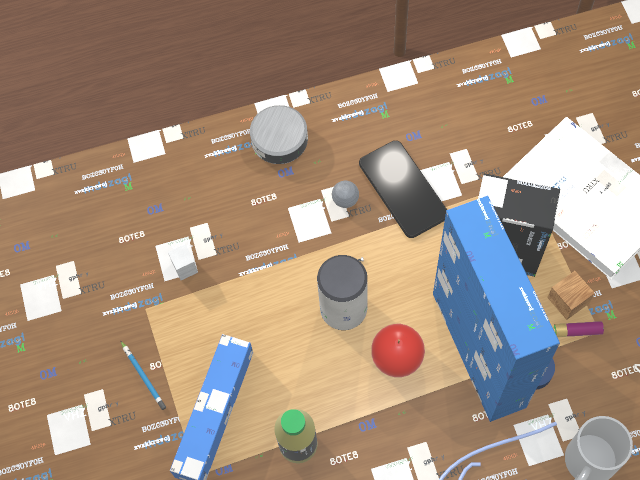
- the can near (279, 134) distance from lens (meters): 1.64
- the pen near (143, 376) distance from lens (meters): 1.53
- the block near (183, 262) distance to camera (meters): 1.55
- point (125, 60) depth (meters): 2.61
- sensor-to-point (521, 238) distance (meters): 1.46
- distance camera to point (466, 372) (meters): 1.52
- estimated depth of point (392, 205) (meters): 1.61
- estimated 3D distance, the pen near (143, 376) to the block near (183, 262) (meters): 0.17
